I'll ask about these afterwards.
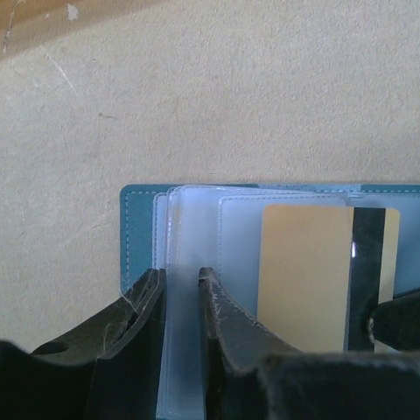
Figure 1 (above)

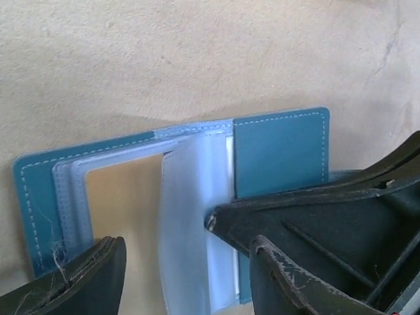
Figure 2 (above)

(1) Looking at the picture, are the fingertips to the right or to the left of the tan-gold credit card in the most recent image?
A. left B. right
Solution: B
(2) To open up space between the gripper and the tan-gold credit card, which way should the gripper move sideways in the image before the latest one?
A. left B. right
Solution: A
